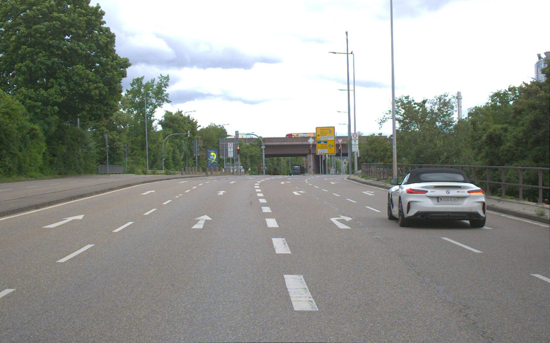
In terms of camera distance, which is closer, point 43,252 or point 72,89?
point 43,252

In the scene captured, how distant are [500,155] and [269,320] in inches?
1074

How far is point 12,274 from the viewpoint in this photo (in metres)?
13.0

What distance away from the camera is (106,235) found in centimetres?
1977

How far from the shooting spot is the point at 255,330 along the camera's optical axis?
8.83 metres

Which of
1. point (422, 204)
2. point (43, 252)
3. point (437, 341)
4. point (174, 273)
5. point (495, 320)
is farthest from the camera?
point (422, 204)

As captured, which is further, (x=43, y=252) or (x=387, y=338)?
(x=43, y=252)

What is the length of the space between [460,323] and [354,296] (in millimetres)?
1965

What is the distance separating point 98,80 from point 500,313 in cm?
6972

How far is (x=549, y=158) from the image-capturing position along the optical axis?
108ft

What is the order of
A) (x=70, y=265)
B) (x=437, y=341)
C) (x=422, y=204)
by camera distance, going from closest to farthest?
(x=437, y=341)
(x=70, y=265)
(x=422, y=204)

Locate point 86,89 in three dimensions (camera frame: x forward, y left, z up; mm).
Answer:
(76796, 14564, 6099)

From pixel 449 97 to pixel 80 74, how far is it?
32.9 meters

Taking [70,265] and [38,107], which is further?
[38,107]

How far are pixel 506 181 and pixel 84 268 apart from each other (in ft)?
78.1

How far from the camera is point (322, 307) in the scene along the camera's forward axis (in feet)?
33.6

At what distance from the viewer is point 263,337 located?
8473 millimetres

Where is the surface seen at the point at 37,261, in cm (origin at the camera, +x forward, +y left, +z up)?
(1481, 355, -140)

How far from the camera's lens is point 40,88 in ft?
257

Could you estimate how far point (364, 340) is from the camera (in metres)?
8.37

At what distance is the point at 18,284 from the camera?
12.0 m

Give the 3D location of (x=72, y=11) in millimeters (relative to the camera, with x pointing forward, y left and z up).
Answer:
(77462, 15862, 12338)

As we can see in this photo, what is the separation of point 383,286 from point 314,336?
3719 mm
